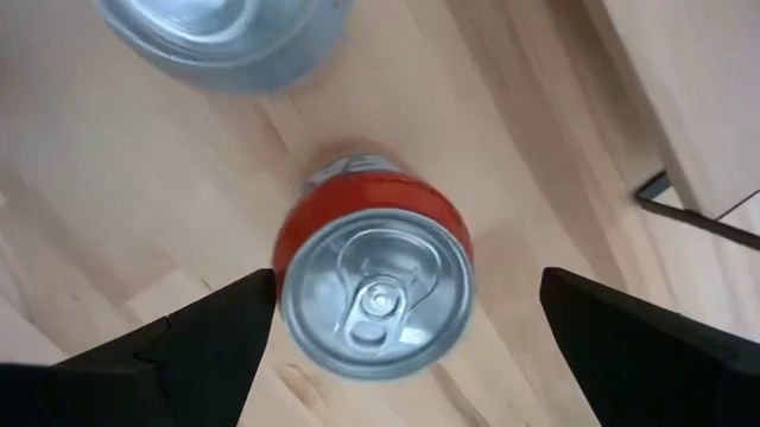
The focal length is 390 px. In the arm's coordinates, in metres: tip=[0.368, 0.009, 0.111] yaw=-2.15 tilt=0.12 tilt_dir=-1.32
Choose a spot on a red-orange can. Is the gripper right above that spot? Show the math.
Red-orange can: pixel (373, 260)
Spot straight below the gripper: (415, 281)
Offset right in the picture ≈ -0.012 m
Offset up in the picture ≈ 0.007 m
Picture right, in the arm's axes = (cos(yaw), sin(yaw)) = (cos(-2.15), sin(-2.15)) = (-0.547, -0.837)
Picture up, in the arm's axes = (-sin(yaw), cos(yaw)) = (0.837, -0.547)
Move = offset right * picture right + offset up * picture up = -0.012 * (-0.547, -0.837) + 0.007 * (0.837, -0.547) = (0.012, 0.006) m
Goal = tip + move = (0.368, 0.009) + (0.012, 0.006) = (0.380, 0.015) m
Distance to move = sqrt(0.012^2 + 0.006^2) = 0.013 m
Lined up (within 0.02 m)? 0.013 < 0.02, so yes
